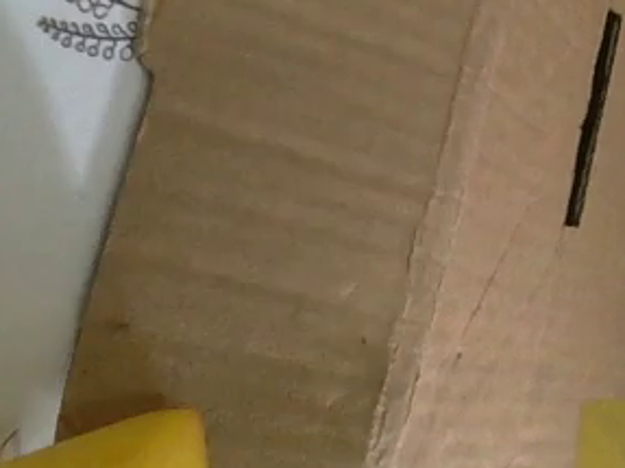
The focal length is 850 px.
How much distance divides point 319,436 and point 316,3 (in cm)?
5.5

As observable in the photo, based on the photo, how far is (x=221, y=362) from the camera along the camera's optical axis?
0.106 meters

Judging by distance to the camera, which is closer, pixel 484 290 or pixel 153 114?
pixel 153 114

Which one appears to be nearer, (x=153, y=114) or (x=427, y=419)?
(x=153, y=114)

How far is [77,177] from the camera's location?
9.5 centimetres

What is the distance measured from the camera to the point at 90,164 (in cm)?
9.6

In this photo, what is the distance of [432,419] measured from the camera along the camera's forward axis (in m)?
0.123

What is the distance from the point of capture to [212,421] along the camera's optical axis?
106 millimetres

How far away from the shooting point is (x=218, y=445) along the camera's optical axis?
107 mm

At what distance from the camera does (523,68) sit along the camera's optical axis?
12.7 cm

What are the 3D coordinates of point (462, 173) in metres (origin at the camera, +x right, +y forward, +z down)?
(0.021, 0.119, -0.009)

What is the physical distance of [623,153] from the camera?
15.7 cm

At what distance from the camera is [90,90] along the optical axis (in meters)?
0.095

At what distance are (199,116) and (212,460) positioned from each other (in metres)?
0.041

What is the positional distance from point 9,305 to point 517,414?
0.085 metres

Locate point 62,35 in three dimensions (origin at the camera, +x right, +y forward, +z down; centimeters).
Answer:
(-2.7, 9.2, -2.1)

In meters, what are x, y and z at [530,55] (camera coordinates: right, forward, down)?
(0.034, 0.127, -0.028)

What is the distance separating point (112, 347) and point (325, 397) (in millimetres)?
28

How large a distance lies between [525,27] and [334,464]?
0.069 metres
